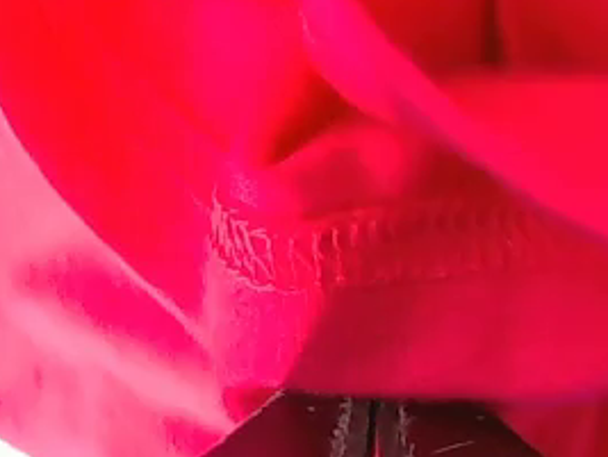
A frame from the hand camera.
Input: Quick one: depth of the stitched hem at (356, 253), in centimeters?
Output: Approximately 10.2 cm
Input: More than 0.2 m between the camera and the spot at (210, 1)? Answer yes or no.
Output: No
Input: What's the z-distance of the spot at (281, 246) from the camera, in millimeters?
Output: Approximately 105 mm
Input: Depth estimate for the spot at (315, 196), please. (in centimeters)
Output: Approximately 10.4 cm
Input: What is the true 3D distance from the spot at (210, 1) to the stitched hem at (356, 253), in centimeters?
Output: Approximately 4.0 cm
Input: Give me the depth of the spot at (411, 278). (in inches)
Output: Approximately 4.0 in
